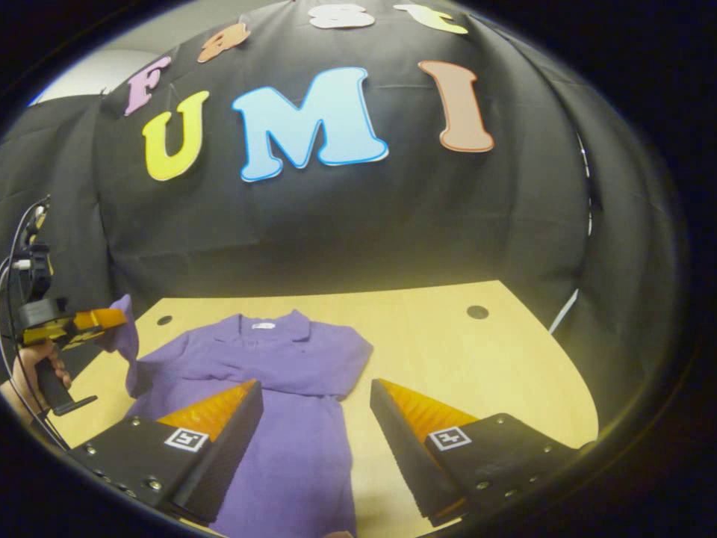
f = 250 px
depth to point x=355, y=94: 380 mm.
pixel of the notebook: No notebook visible.
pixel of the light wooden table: x=477, y=373
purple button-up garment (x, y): x=282, y=373
